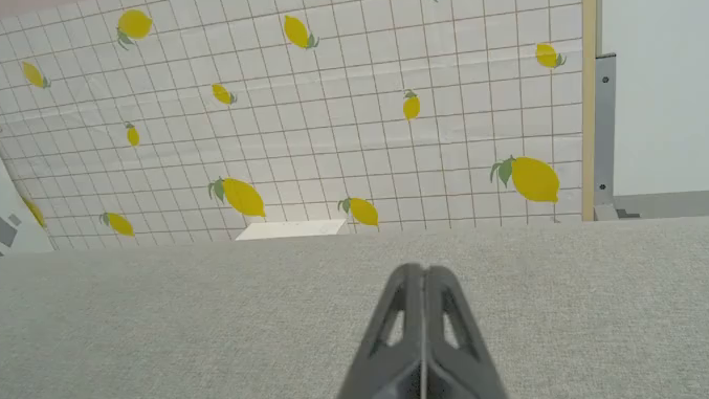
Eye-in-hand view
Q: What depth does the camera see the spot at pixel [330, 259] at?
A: That's 17.0 in.
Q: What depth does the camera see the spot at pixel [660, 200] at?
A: That's 39.9 in.
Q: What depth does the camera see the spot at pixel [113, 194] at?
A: That's 48.0 in.
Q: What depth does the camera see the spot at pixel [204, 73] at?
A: That's 40.0 in.
